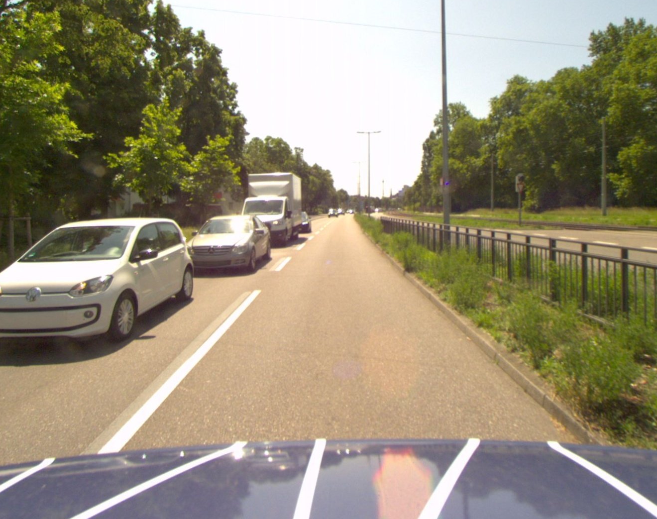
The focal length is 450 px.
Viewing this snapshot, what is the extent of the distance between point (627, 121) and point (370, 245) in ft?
169

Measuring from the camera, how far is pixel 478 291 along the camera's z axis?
23.0 feet

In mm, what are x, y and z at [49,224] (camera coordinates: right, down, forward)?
(-11244, -1448, 17886)

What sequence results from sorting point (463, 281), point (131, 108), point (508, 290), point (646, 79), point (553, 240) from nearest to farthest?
point (508, 290), point (463, 281), point (553, 240), point (131, 108), point (646, 79)

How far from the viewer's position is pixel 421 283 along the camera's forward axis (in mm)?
8835

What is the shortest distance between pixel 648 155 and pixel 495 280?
53.9m

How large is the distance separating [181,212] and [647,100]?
2138 inches

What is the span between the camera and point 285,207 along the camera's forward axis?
19576 millimetres

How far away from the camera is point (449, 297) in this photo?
7537mm

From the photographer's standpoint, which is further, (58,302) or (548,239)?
(548,239)

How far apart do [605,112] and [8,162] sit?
70.4 metres

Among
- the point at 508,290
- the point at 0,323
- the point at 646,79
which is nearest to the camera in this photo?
the point at 0,323

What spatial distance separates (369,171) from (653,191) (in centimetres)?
3489

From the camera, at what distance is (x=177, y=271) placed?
738 cm

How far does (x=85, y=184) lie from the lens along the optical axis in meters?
23.0

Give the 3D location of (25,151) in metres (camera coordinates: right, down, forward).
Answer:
(-7.87, -2.81, 11.35)

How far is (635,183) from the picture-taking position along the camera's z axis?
174ft

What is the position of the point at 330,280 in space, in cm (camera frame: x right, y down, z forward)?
(2, 45, 1049)

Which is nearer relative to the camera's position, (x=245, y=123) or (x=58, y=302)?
(x=58, y=302)

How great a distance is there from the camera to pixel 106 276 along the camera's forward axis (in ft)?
17.8

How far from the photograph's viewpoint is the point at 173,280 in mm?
7246

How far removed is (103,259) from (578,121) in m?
68.1

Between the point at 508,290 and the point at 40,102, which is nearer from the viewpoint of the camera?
the point at 508,290
